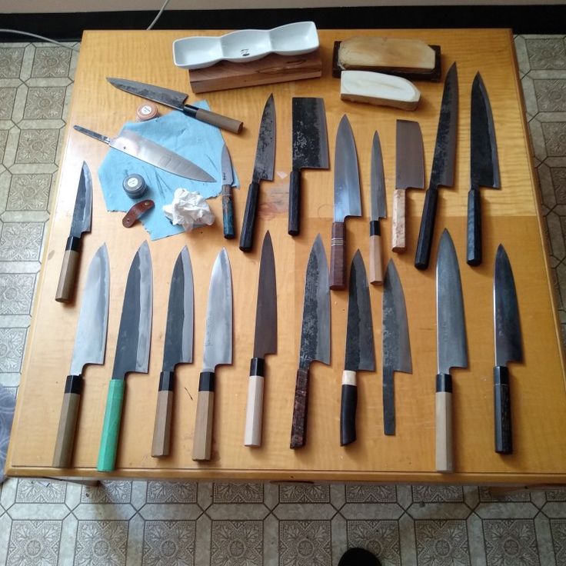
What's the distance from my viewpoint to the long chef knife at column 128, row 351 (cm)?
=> Approximately 124 centimetres
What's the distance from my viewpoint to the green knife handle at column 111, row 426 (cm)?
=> Approximately 119 centimetres
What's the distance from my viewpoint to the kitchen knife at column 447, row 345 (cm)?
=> Approximately 123 centimetres
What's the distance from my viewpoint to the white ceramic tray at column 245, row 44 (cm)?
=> Approximately 144 centimetres
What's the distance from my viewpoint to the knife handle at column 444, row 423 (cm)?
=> Approximately 118 centimetres
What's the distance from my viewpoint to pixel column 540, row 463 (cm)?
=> Approximately 116 centimetres
